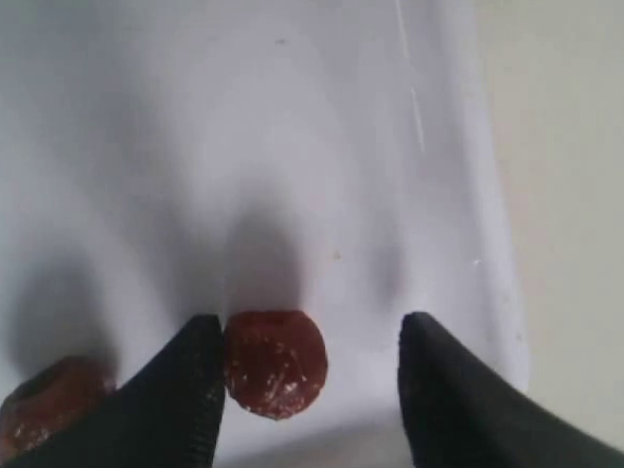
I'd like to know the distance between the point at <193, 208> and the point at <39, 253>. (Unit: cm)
3.6 cm.

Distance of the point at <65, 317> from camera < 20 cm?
Yes.

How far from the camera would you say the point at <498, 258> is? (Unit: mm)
139 mm.

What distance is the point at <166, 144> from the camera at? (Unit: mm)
119 mm.

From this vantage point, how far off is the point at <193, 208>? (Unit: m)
0.124 m.

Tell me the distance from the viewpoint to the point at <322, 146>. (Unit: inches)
4.9 in.

